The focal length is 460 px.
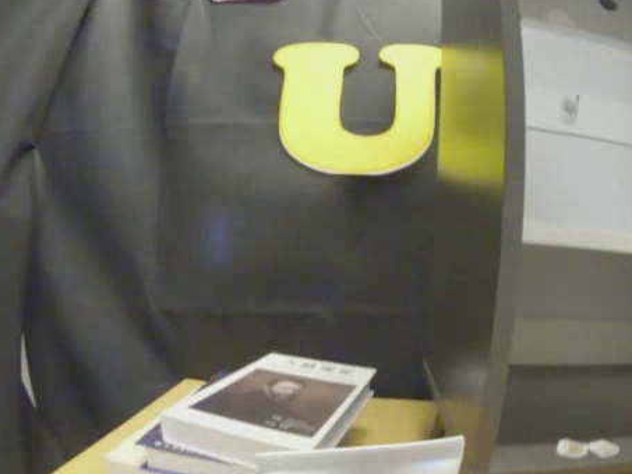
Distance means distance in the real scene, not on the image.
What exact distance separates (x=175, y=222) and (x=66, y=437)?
0.611 m

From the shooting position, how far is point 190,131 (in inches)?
33.94

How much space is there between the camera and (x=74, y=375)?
816 millimetres

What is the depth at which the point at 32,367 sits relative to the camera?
0.801 metres

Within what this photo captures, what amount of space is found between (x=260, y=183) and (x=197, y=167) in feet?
0.436

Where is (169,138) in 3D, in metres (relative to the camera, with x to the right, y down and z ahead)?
(-0.301, -0.232, 0.862)

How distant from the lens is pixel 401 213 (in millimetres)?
824

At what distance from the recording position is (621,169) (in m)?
0.570

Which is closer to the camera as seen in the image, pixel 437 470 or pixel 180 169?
pixel 437 470

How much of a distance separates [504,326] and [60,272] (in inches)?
33.89

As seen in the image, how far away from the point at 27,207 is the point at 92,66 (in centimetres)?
39.0

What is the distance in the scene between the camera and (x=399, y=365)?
80.9 cm

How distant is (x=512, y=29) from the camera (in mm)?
298

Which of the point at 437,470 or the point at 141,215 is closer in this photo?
the point at 437,470

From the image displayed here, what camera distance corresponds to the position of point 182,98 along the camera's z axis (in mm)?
868

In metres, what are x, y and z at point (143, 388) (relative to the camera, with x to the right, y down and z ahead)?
(-0.366, 0.341, 0.824)

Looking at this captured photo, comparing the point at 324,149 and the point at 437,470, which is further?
the point at 324,149

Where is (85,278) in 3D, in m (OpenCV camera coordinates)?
(-0.477, 0.082, 0.830)

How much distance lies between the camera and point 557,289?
0.559m

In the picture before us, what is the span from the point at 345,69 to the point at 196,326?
65.3cm

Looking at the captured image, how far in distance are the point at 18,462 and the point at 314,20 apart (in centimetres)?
117.6
